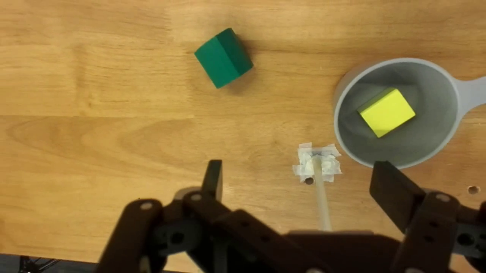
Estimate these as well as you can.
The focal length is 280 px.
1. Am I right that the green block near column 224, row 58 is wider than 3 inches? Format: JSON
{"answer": false}
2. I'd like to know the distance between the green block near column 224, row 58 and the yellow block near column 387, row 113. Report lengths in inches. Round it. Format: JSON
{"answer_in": 5}
